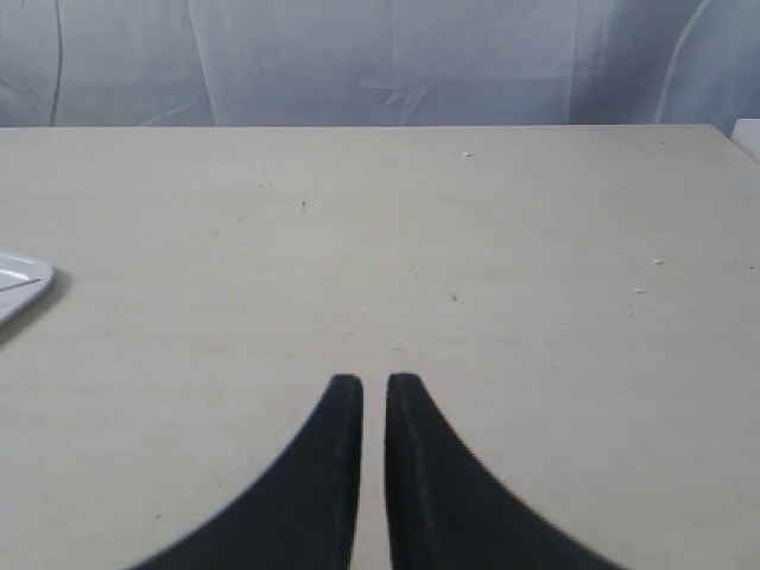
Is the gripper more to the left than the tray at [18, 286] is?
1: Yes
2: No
2
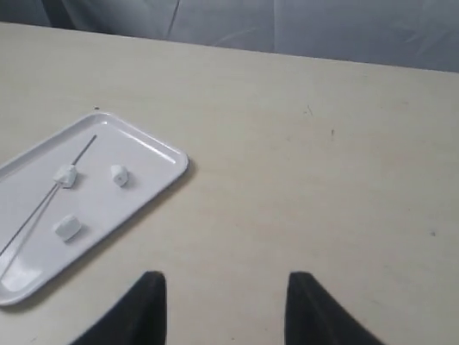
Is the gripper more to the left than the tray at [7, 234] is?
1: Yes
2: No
2
